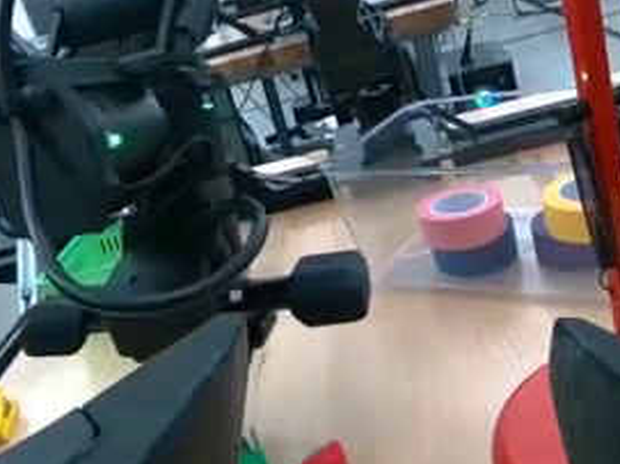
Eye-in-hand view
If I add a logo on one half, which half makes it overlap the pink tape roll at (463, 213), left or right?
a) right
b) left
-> a
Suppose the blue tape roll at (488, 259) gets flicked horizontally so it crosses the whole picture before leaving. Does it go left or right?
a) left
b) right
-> a
